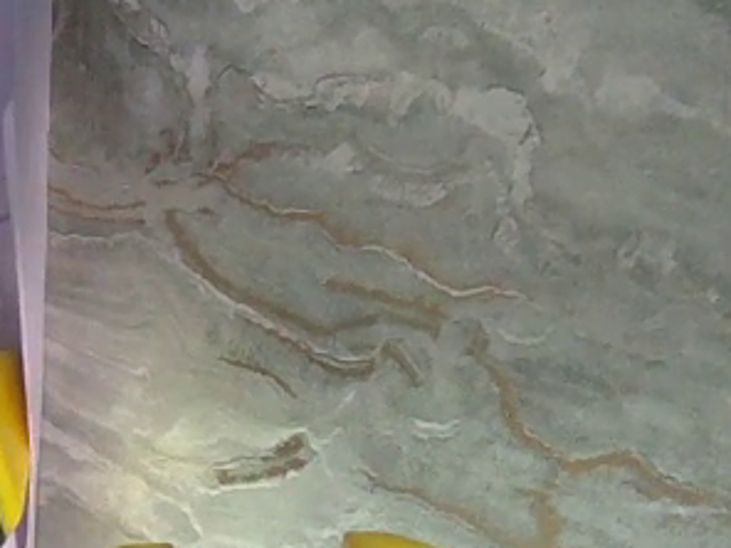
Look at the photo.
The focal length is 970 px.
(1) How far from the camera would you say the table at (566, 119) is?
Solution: about 13.6 centimeters
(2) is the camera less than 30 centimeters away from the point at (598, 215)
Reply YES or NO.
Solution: YES
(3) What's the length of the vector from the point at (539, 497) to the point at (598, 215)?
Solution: about 4.1 centimeters
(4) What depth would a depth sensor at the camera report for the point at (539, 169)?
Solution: about 13.9 centimeters
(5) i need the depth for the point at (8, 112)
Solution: about 20.5 centimeters
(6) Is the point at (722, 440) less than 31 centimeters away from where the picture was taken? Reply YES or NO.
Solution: YES
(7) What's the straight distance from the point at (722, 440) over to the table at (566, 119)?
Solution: about 4.6 centimeters
